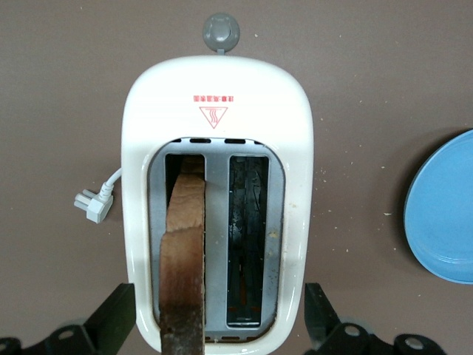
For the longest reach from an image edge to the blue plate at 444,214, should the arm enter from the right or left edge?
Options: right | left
left
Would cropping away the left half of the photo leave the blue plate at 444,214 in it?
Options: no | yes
yes
